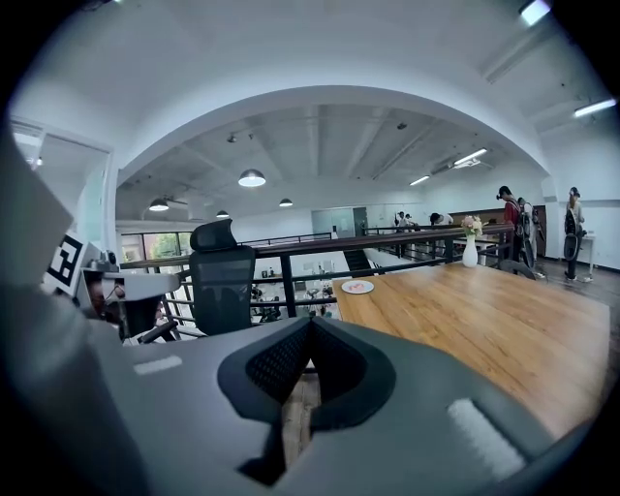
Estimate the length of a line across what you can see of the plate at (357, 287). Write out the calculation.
True span ≈ 15.5 cm
Opposite edges: (341, 287), (373, 287)
Span in pixels = 373 − 341 = 32 px
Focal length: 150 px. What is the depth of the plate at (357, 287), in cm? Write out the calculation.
Depth = focal length × true span / span in pixels = 150 × 15.5 / 32 = 72.7 cm
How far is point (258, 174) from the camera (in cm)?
247.4
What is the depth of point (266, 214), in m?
5.931
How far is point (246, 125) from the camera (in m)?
2.499
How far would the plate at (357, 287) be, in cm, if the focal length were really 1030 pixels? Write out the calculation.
Depth = focal length × true span / span in pixels = 1030 × 15.5 / 32 = 498.9 cm
